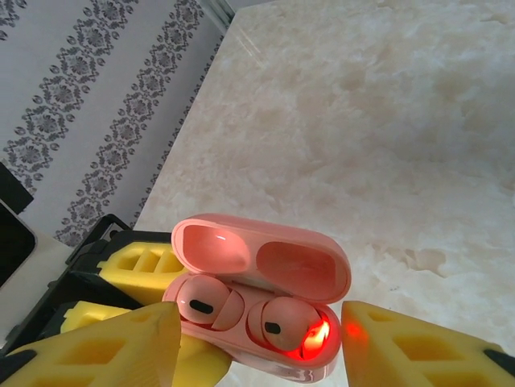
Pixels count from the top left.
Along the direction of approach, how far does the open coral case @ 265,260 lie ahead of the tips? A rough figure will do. 14 mm
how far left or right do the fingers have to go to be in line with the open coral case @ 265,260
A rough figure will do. right by 2 mm
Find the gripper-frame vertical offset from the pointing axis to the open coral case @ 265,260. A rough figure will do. up by 10 mm
